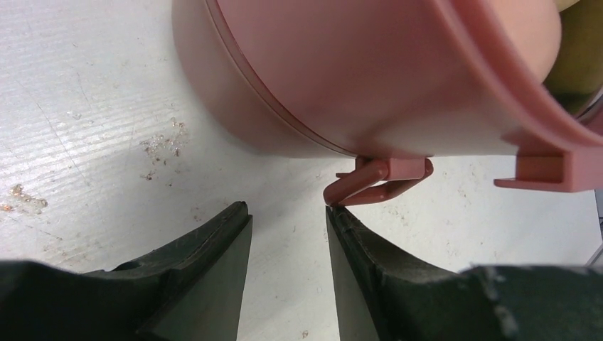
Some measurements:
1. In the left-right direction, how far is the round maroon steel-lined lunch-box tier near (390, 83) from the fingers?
right: 2.4 cm
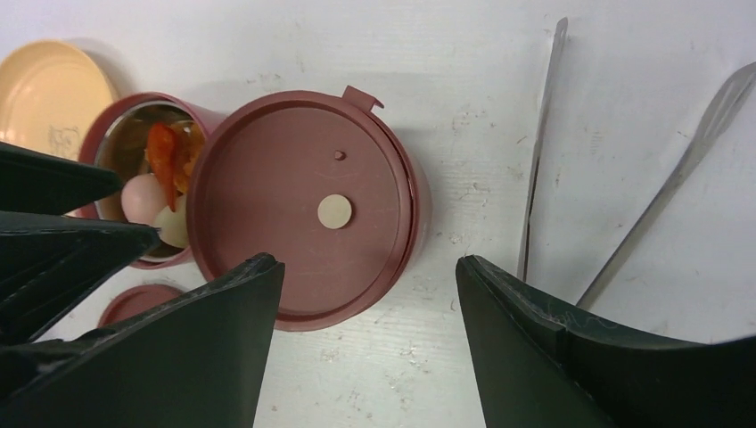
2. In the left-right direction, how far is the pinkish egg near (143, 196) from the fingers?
left: 20.1 cm
